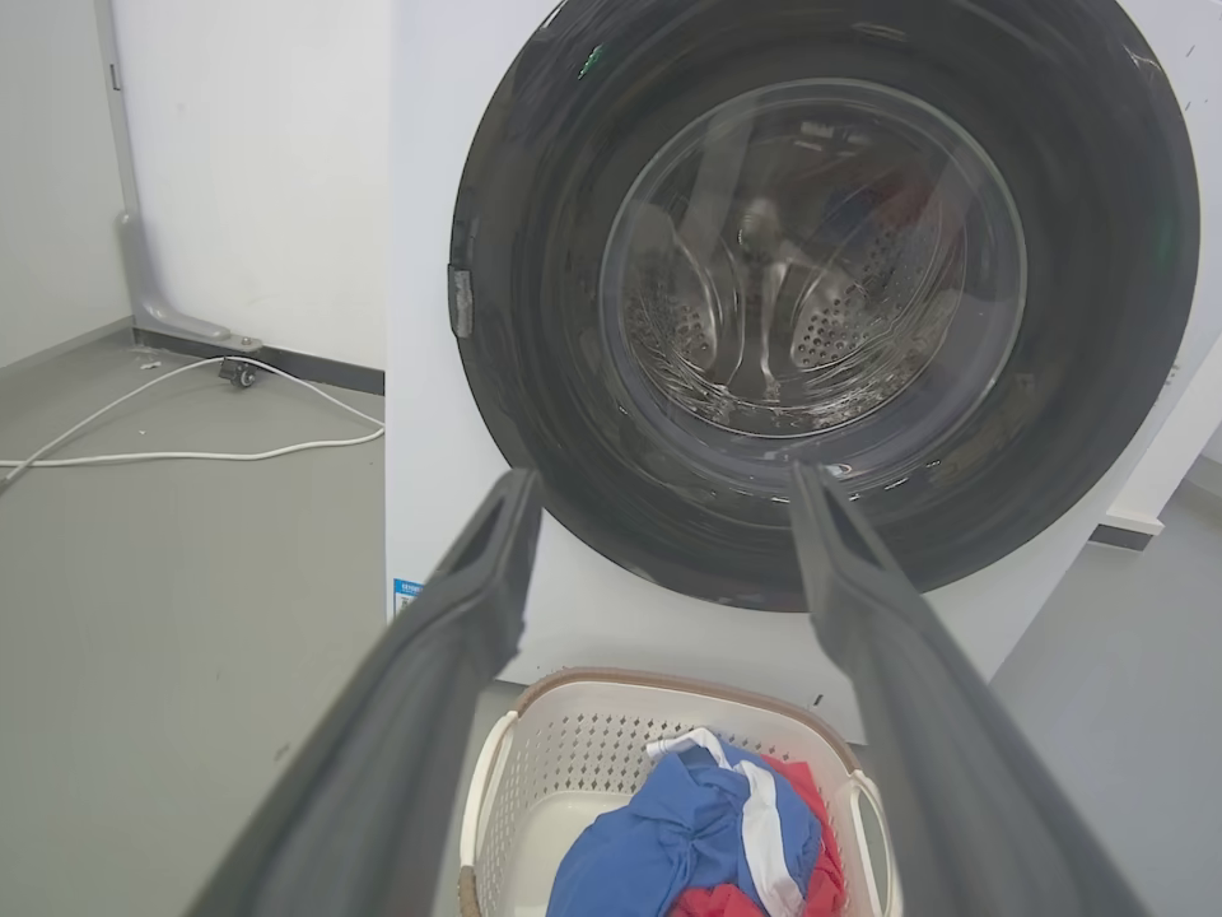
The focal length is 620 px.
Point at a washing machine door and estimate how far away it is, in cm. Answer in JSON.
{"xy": [1106, 320], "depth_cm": 41.3}
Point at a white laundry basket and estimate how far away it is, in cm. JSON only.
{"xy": [570, 766], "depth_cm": 57.6}
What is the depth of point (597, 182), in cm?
40.6
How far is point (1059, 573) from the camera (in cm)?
55.8
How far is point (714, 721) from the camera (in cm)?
56.8
